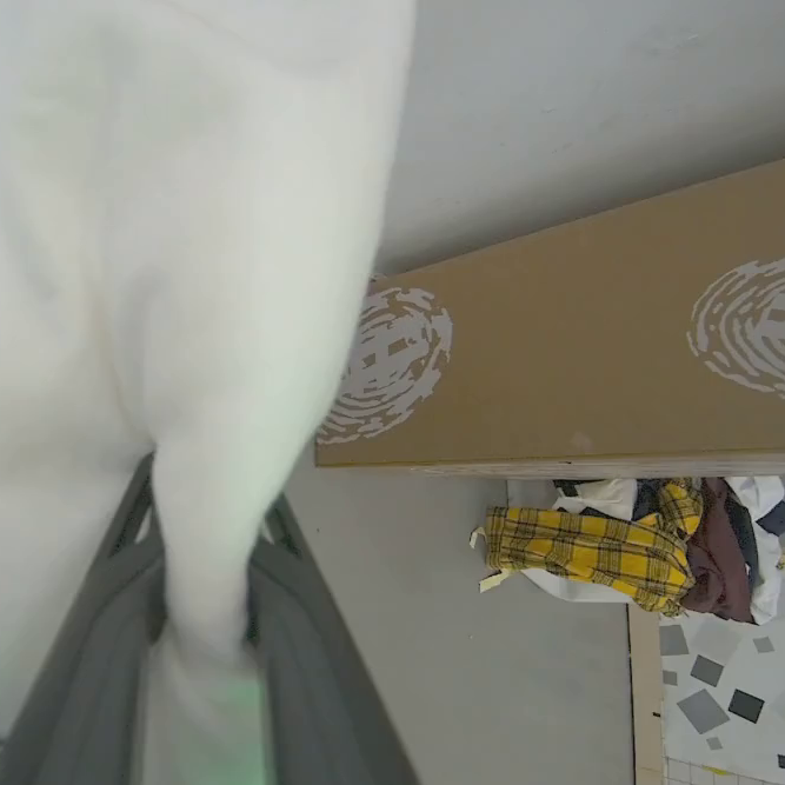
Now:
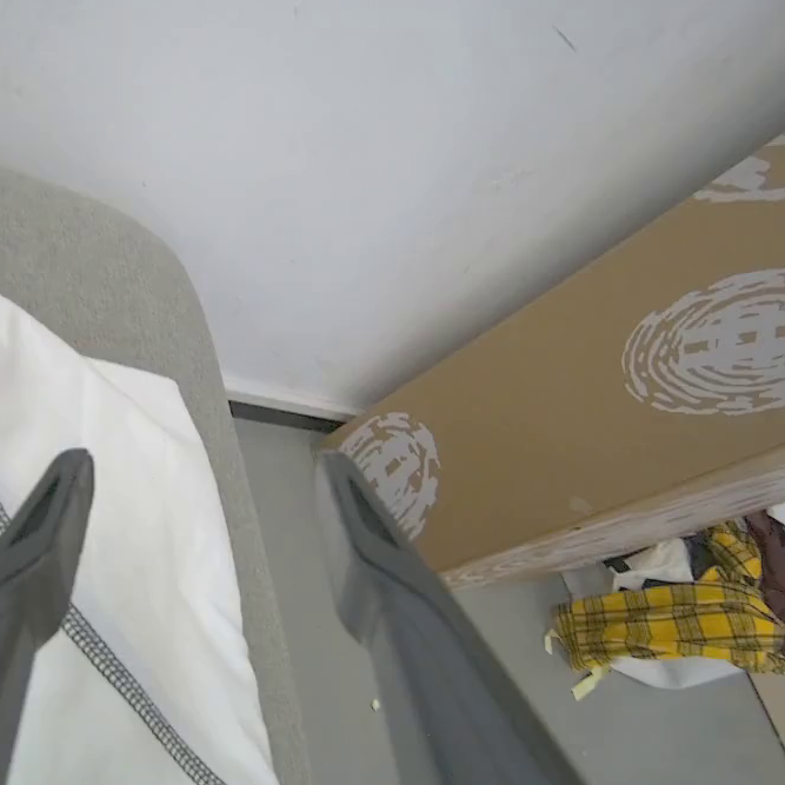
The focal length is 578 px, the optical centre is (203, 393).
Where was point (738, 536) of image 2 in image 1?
[689, 492]
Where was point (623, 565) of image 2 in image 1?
[572, 489]
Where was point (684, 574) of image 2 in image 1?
[625, 513]
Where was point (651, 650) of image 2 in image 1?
[566, 569]
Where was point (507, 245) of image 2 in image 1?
[625, 131]
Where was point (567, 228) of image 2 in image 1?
[700, 132]
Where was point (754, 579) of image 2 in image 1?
[687, 534]
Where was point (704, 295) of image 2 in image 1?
out of view
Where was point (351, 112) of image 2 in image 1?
out of view
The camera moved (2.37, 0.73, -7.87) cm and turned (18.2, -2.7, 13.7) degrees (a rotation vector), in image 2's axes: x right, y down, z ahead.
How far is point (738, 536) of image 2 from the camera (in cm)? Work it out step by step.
In image 1: (689, 492)
Lens distortion: too large to triangulate
Depth by eye ≈ 86.8 cm
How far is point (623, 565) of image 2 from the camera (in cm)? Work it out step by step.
In image 1: (572, 489)
Lens distortion: too large to triangulate
Depth by eye ≈ 92.6 cm
